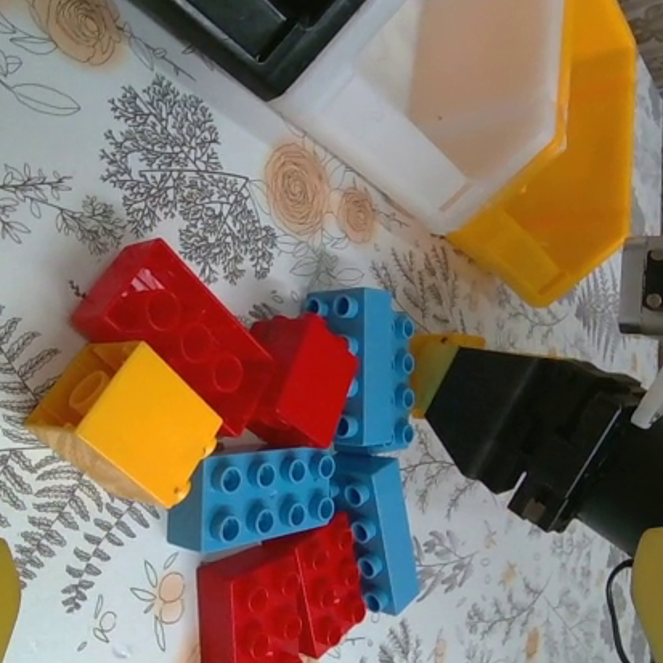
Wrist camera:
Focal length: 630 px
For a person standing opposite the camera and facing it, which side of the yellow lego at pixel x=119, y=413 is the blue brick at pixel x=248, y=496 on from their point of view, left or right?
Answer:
Left
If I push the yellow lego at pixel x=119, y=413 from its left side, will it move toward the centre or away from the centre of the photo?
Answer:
Toward the centre
